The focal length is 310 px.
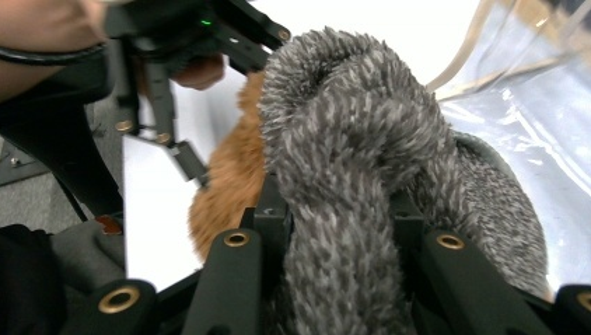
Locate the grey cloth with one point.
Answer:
(349, 174)

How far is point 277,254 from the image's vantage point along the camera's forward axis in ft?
0.250

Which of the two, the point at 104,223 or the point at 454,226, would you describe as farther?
the point at 104,223

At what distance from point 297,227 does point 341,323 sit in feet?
0.075

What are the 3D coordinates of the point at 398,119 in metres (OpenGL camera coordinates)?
(0.026, 0.012, -0.077)

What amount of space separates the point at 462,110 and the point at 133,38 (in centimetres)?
30.2

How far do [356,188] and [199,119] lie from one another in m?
0.296

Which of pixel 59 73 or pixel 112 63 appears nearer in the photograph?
pixel 112 63

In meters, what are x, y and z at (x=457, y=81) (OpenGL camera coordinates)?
(0.179, 0.095, -0.336)

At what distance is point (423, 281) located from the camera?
0.218 feet

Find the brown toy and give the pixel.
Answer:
(227, 182)

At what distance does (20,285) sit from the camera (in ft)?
0.888

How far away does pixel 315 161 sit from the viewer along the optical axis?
0.074 metres

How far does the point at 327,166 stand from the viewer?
74mm

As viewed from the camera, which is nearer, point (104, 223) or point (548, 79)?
point (548, 79)

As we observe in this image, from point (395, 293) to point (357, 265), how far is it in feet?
0.039

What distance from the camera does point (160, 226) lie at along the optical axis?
0.272 metres

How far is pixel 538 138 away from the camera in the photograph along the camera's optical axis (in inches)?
11.38

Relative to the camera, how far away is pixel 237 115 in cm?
33.7
